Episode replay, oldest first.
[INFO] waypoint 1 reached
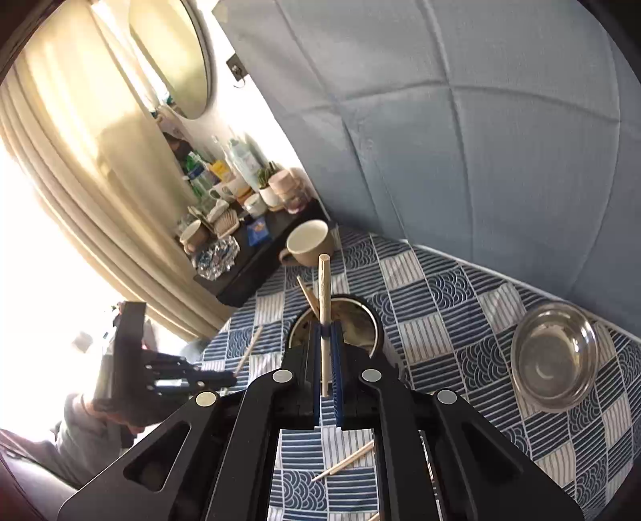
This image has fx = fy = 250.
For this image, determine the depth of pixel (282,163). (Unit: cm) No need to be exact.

60 cm

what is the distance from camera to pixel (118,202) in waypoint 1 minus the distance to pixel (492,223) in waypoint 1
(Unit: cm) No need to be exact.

43 cm

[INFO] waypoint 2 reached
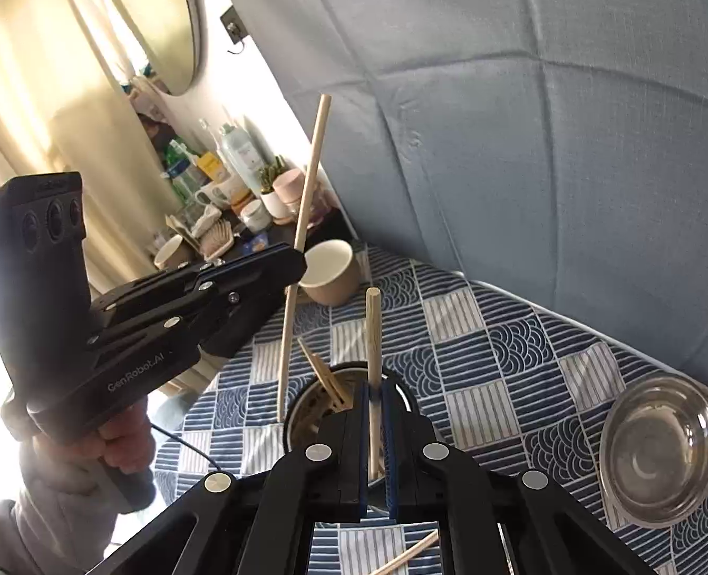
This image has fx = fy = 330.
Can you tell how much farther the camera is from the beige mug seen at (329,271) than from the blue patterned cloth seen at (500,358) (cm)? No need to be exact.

15 cm

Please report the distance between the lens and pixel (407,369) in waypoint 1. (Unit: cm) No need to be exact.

34 cm

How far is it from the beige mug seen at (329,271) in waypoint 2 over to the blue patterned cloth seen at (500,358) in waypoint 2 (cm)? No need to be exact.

29 cm

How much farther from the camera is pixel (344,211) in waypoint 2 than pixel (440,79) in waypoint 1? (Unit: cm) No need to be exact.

40 cm

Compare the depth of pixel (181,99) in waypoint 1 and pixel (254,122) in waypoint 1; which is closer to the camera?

pixel (254,122) in waypoint 1

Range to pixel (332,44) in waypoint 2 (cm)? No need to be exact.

29 cm

